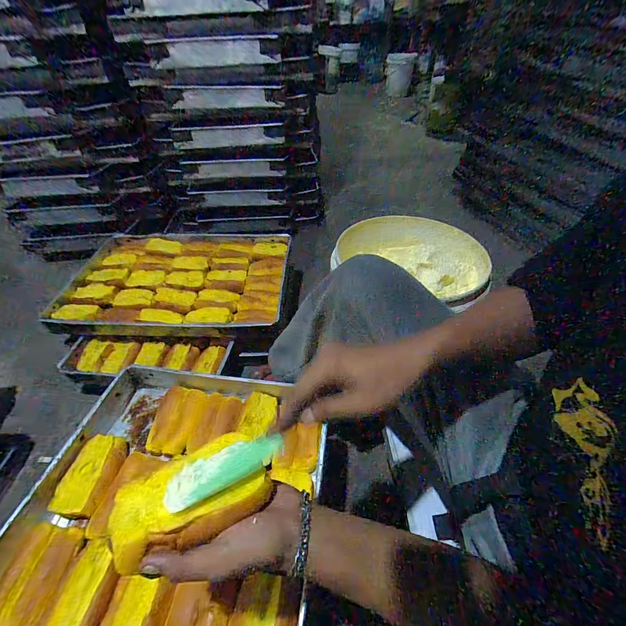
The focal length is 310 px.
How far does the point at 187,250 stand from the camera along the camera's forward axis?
41.59 inches

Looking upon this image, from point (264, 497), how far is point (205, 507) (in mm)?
45

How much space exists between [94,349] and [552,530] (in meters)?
0.984

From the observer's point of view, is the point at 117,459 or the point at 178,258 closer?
the point at 117,459

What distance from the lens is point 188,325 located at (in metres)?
0.781

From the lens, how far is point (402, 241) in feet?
2.579

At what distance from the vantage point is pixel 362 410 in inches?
18.65

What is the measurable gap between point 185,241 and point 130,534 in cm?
100.7

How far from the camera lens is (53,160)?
1066mm

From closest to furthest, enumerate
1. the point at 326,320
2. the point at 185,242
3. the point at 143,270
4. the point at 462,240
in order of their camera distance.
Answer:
the point at 326,320
the point at 462,240
the point at 143,270
the point at 185,242

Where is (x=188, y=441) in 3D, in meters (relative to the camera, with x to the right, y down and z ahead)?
(-0.209, 0.215, 0.526)

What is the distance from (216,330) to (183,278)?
25.4 centimetres

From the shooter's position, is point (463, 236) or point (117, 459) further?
point (463, 236)

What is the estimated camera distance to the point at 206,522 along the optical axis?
234 millimetres

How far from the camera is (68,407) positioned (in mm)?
784

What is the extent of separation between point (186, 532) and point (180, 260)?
3.008ft

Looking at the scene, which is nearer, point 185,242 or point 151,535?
point 151,535

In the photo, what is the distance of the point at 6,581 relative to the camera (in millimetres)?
406

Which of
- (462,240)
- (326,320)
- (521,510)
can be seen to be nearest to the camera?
(521,510)

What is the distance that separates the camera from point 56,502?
1.501 ft

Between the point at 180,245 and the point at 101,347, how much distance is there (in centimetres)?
40.9

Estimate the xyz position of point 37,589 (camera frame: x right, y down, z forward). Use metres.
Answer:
(-0.356, 0.358, 0.406)

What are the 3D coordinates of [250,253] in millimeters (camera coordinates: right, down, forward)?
(-208, -200, 1049)
